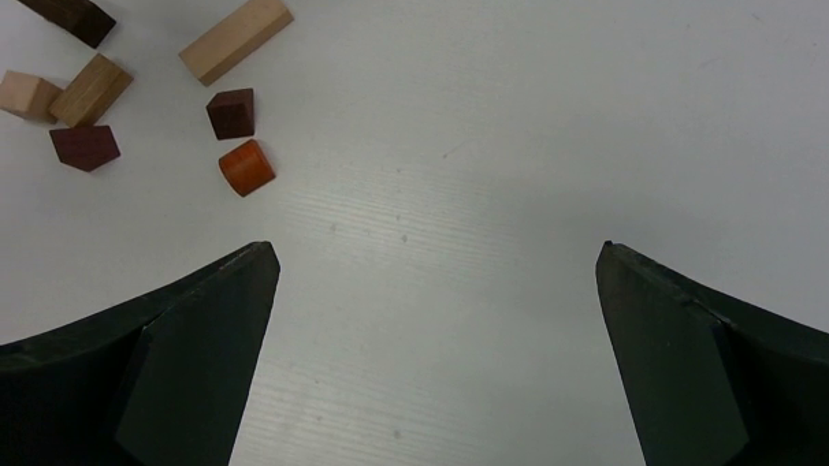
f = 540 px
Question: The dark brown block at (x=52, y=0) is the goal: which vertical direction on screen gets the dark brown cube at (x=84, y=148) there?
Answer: Up

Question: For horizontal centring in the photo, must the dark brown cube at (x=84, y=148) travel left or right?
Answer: Right

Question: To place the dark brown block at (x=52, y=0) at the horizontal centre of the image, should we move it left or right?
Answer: Right

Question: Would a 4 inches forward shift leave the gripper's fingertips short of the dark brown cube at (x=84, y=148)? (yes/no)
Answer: Yes

